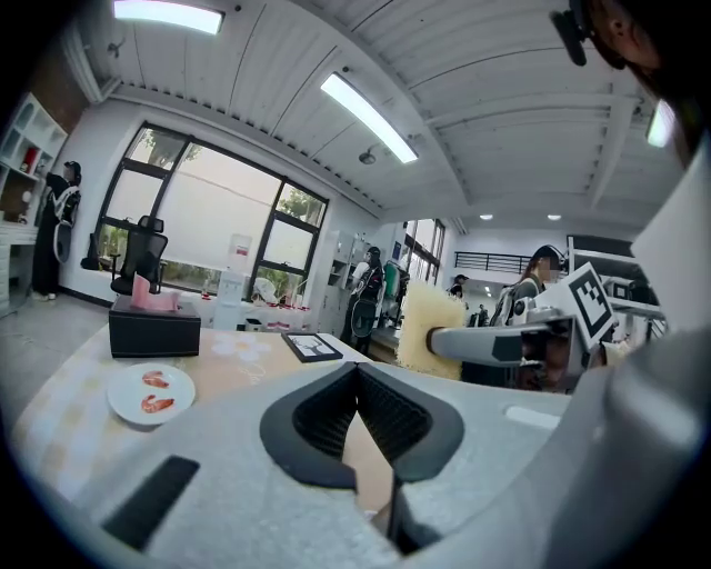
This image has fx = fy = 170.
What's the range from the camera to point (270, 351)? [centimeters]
The camera is 45.8 cm from point (270, 351).
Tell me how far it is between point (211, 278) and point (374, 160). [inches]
They're about 111.4 in apart.
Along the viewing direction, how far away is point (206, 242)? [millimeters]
1990 mm.
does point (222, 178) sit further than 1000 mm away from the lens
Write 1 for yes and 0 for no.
1
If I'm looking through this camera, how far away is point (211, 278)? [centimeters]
Point (211, 278) sits about 210.2 cm away.
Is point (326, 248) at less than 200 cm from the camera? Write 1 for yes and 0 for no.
0
